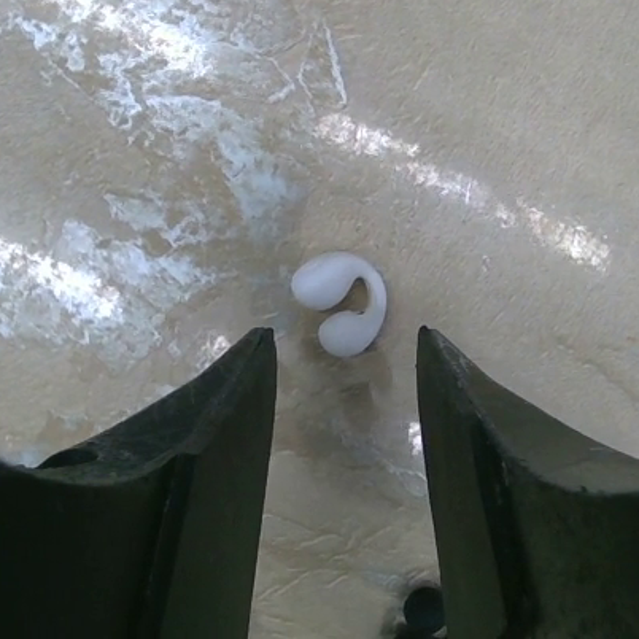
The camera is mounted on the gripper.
Prompt: The curled white earbud at (328, 277), left or right of the fingertips, and how much? Reply in plain English.
Response: Should be 0.2 inches to the left.

Prompt: Along the gripper's pointing direction, would the curled white earbud at (328, 277) lie beyond a 2 inches advance? Write 1 for yes and 0 for no.
Response: 0

